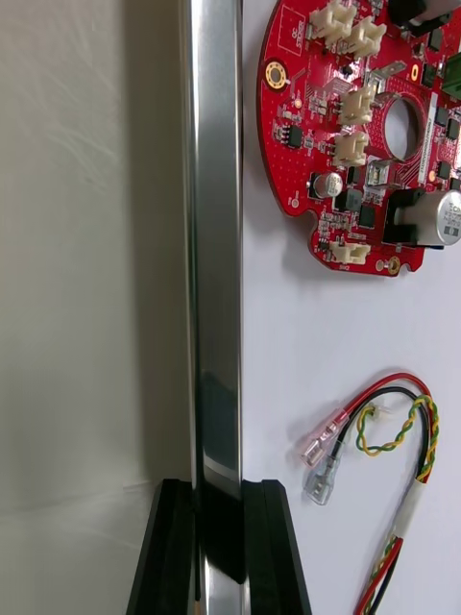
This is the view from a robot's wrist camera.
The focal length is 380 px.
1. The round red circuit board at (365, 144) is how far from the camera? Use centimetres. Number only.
12
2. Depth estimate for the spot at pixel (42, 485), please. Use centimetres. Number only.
10
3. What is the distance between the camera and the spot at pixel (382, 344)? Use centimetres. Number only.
14
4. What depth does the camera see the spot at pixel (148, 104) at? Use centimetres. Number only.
10
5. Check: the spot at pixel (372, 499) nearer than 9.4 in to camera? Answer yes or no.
Yes.
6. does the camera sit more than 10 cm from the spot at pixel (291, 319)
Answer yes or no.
Yes.
